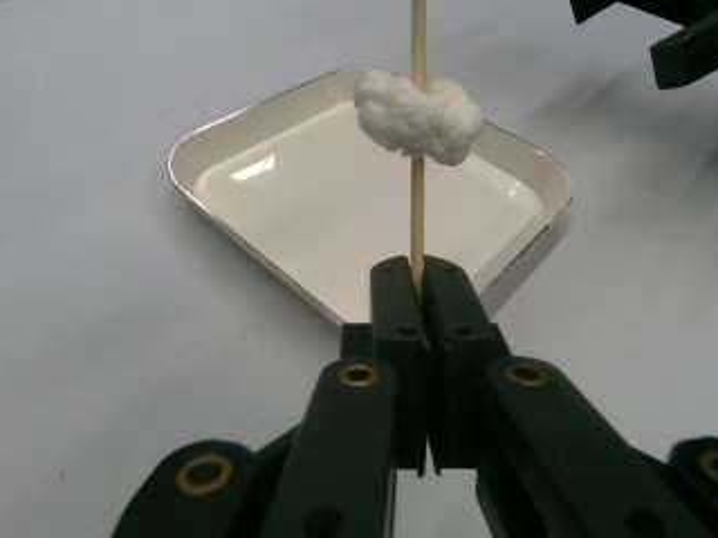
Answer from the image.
Query: Order the surface at column 162, row 281 and the surface at column 499, row 117 by distance to the camera: which is closest?
Result: surface at column 162, row 281
Query: What's the z-distance of the surface at column 588, row 326 from the camera? Give it in meters. No need to be exact.
Result: 0.20
Query: depth from camera for the surface at column 39, row 232
Give it in meters. No need to be exact.
Result: 0.20
Query: Quick one: depth of the surface at column 434, row 285? Give it in meters. No need to be exact.
Result: 0.09
